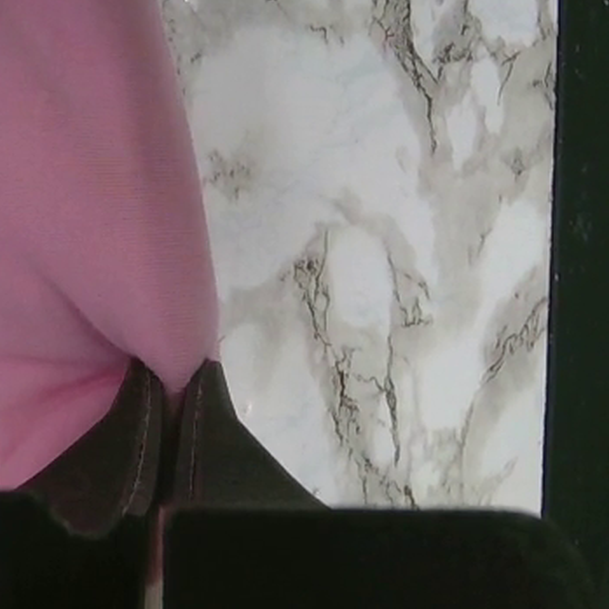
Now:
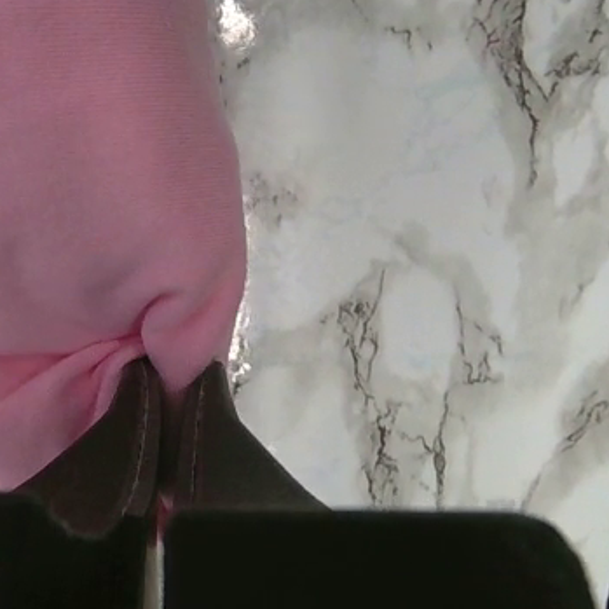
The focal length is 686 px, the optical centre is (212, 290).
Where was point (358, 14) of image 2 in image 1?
[283, 15]
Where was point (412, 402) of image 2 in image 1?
[363, 346]
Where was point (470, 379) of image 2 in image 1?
[406, 322]
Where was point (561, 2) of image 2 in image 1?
[436, 3]
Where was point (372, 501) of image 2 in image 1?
[340, 441]
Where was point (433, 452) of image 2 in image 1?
[385, 391]
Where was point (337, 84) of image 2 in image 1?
[273, 73]
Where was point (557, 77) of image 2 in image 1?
[441, 63]
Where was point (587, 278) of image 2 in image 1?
[486, 228]
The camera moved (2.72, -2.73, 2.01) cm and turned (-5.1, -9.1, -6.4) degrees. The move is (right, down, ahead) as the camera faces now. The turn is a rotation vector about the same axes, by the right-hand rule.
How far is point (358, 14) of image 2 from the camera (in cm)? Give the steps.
Same point in image 1: (283, 15)
Lens distortion: small
With the camera's turn undone = (283, 15) rotated by (5.1, 9.1, 6.4) degrees = (438, -53)
Disparity in x = 438 - 358 = 80 px
Pixels from centre = 438 - 212 = 226 px
Depth = (focal length · move right - pixels from centre · move ahead) / disparity = (686 · 2.72 - 226 · 2.01) / 80 = (1865.92 - 454.26) / 80 = 1411.66 / 80 = 17.6 cm
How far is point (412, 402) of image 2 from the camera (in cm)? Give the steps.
Same point in image 1: (363, 346)
Lens distortion: small
With the camera's turn undone = (363, 346) rotated by (5.1, 9.1, 6.4) degrees = (477, 310)
Disparity in y = 310 - 402 = -92 px
Pixels from centre = 310 - 290 = 20 px
Depth = (focal length · move down - pixels from centre · move ahead) / disparity = (686 · (-2.73) - 20 · 2.01) / (-92) = (-1872.78 - 40.2) / (-92) = -1912.98 / (-92) = 20.8 cm
